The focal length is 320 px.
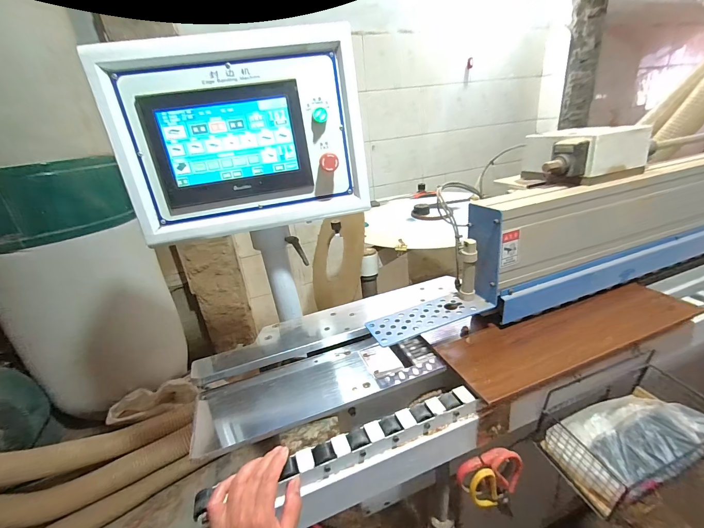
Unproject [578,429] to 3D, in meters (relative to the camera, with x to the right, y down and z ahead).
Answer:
(0.400, 0.291, 0.570)

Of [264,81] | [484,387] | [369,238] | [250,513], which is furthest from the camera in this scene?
[369,238]

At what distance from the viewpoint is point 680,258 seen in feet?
2.452

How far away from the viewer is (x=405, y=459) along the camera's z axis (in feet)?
1.543

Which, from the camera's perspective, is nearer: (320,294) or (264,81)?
(264,81)

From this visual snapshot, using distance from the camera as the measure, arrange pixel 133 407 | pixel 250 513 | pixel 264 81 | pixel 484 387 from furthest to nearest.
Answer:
pixel 133 407, pixel 264 81, pixel 484 387, pixel 250 513

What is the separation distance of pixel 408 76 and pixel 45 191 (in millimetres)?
2119

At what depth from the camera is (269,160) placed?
2.026ft

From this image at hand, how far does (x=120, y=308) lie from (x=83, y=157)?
709 mm

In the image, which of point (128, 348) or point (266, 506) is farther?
point (128, 348)

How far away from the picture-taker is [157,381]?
168.0cm

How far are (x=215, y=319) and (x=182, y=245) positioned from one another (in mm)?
526

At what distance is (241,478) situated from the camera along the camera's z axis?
1.284 ft

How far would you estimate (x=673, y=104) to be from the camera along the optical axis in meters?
1.346

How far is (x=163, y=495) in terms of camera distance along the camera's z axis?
131.2cm

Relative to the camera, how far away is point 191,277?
6.087ft

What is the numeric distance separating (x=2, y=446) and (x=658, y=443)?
2041mm

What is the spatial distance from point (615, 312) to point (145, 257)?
1845 millimetres

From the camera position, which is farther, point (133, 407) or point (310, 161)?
point (133, 407)

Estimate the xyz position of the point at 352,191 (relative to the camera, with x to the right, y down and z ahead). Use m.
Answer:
(0.000, -0.150, 0.670)

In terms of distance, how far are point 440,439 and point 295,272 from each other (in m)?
1.892

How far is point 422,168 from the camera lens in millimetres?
2451

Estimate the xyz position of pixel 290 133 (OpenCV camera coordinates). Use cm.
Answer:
(-11.6, -24.6, 61.0)
